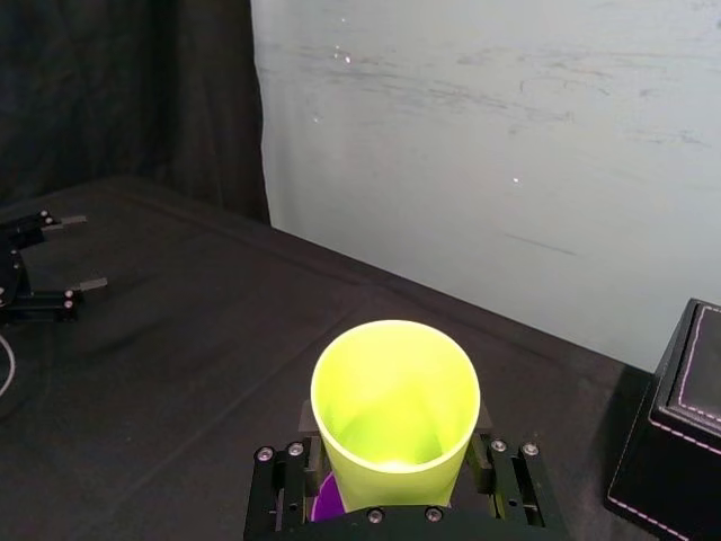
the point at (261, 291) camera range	0.490 metres.
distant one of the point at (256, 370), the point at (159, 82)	The point at (159, 82).
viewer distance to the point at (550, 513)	0.135 metres.
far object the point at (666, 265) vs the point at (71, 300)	The point at (666, 265).
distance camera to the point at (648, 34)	0.480 metres.
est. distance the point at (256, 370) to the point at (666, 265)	0.527 metres.
